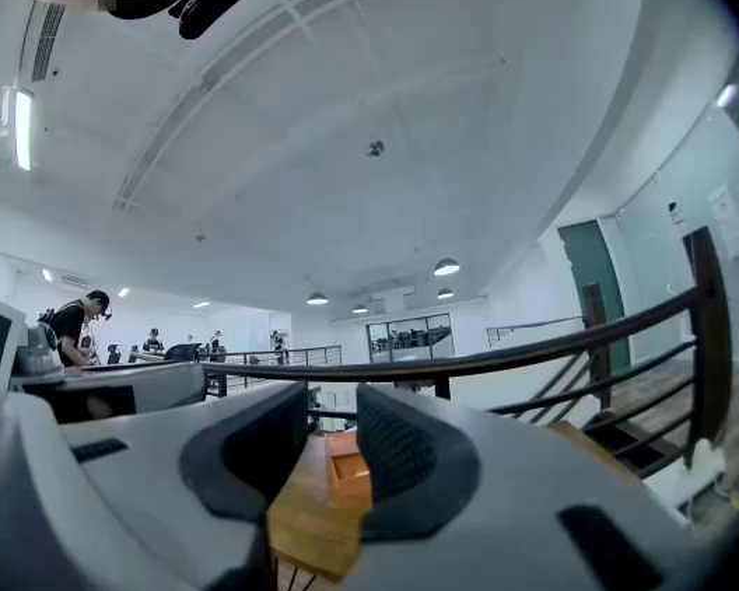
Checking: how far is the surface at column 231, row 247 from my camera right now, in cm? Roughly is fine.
The depth is 321 centimetres.
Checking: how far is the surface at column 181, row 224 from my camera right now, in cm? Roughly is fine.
The depth is 237 centimetres.
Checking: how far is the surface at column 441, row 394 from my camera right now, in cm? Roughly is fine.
The depth is 70 centimetres.
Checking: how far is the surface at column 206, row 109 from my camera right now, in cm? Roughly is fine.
The depth is 123 centimetres.
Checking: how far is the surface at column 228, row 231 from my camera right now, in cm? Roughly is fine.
The depth is 298 centimetres.
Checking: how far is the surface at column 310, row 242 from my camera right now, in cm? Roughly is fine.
The depth is 379 centimetres.
